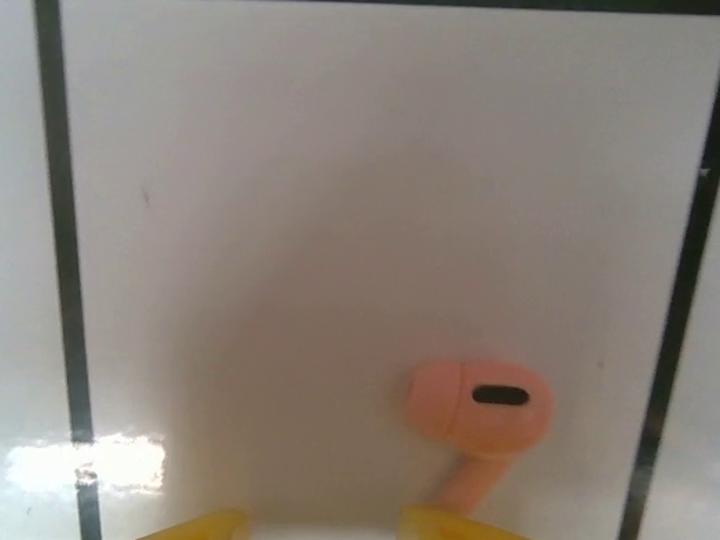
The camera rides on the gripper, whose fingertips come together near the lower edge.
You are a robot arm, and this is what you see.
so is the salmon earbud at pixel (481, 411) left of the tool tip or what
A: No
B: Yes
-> A: No
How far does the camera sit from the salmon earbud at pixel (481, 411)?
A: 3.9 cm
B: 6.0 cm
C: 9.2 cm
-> C: 9.2 cm
